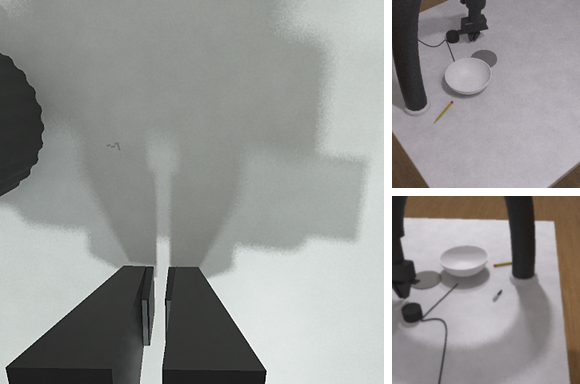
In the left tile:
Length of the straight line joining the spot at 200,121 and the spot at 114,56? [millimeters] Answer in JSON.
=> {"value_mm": 32}
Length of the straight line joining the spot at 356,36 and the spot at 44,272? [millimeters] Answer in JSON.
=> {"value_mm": 127}
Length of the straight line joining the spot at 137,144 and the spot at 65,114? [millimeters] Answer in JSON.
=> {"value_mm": 25}
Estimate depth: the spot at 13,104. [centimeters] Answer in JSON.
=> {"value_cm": 12.8}
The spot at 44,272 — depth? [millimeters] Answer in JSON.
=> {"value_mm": 159}
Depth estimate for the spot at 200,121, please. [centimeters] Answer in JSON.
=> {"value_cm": 13.8}
